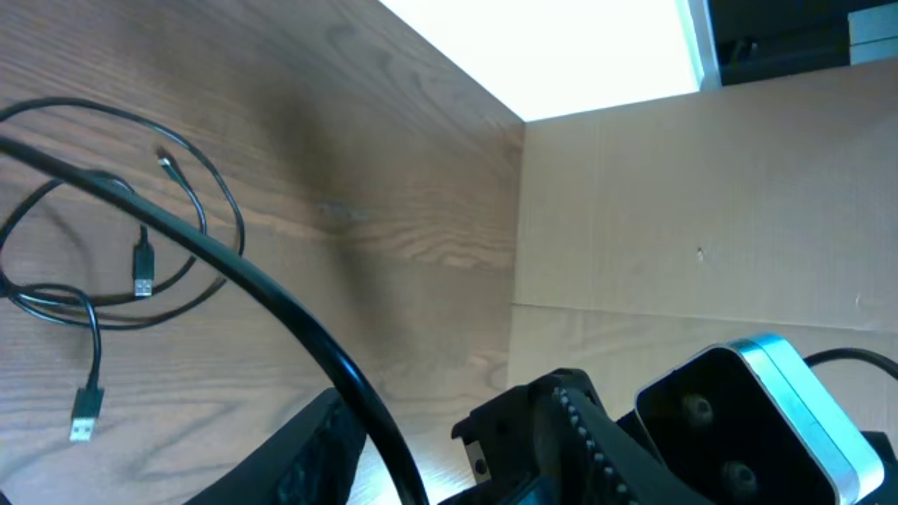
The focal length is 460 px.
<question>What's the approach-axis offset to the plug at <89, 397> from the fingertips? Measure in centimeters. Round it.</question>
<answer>20 centimeters</answer>
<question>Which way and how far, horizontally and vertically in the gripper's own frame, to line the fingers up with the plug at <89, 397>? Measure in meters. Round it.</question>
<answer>0.29 meters to the left and 0.19 meters down</answer>
